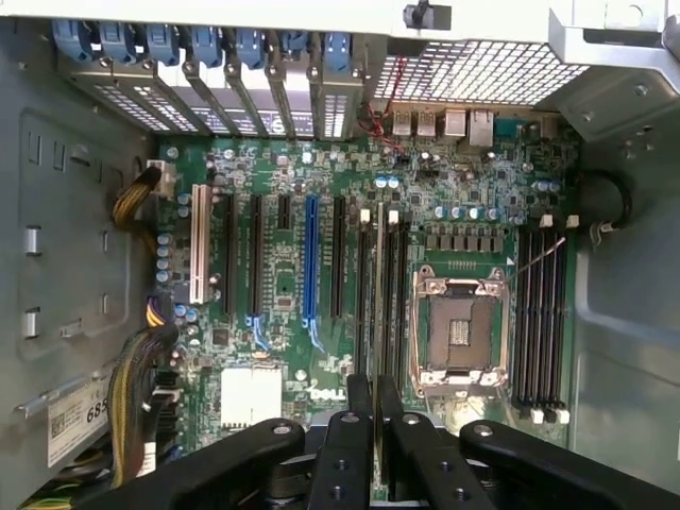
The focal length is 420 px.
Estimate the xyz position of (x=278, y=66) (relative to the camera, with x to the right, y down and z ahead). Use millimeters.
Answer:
(-30, -95, 205)

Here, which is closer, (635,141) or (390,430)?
(390,430)

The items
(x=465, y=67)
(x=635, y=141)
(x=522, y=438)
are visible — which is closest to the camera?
(x=522, y=438)

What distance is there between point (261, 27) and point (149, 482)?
0.525 feet

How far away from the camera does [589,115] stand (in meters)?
0.25

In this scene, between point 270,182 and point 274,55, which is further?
point 270,182

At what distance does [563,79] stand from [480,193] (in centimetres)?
10.1

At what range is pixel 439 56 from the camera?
0.21 meters

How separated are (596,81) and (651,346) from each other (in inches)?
6.28

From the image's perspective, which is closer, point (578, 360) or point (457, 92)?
point (457, 92)

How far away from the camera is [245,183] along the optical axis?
1.032 ft

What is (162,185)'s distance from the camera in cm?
28.9

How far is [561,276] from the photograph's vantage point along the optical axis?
323mm

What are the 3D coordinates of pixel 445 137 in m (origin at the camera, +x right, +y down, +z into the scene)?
(0.076, -0.088, 0.299)

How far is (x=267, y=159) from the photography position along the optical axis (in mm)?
315

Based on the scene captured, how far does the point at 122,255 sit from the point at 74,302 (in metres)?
0.06

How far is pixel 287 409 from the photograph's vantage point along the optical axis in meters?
0.32

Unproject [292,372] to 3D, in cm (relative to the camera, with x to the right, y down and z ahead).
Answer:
(-3.6, 8.6, 31.9)

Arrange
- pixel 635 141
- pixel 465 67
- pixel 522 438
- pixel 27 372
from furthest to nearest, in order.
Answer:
pixel 635 141 > pixel 465 67 > pixel 27 372 > pixel 522 438

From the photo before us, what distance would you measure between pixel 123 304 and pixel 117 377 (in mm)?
66

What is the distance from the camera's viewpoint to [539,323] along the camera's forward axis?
1.063ft

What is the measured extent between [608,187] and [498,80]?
0.393 ft

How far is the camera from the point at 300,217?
31.7 cm
